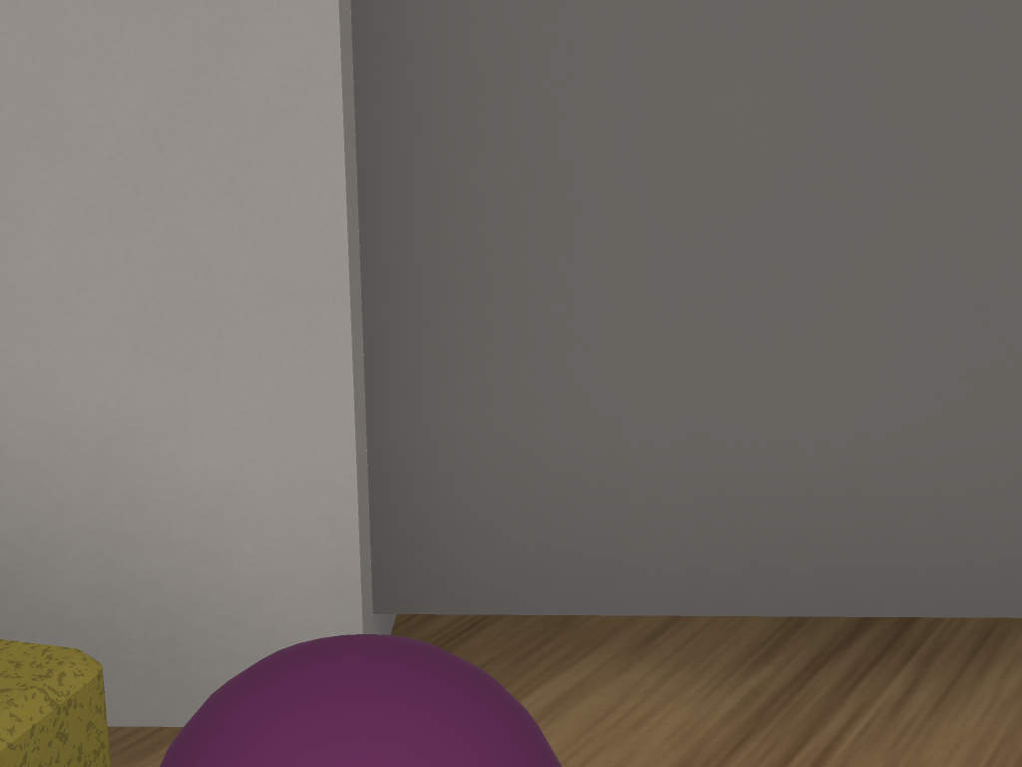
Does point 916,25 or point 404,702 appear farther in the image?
point 916,25

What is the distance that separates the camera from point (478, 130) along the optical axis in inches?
7.53

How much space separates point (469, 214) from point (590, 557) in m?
0.052

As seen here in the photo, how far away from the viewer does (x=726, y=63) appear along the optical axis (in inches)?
7.40

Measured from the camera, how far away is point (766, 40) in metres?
0.187

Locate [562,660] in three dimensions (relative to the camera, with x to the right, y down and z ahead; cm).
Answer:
(0.8, 4.2, 21.5)

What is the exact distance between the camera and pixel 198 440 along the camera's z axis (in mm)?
186

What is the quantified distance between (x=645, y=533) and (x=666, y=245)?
42 mm

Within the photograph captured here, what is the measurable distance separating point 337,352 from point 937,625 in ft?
0.357

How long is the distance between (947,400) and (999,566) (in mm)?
26

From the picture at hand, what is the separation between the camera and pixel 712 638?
22.3 centimetres

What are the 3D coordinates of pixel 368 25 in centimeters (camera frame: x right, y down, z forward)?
(-1.9, -4.7, 18.9)

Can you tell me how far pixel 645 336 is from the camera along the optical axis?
0.197 meters

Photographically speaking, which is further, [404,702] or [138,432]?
[138,432]

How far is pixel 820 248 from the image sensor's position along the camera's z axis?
0.193 meters

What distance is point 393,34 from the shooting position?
0.189 meters

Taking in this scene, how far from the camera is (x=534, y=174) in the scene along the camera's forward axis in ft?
0.632

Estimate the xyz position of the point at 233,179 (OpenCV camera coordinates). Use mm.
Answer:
(-35, -25, 178)

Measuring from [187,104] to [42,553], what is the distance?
63 mm

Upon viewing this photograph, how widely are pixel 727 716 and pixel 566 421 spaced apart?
1.83 inches
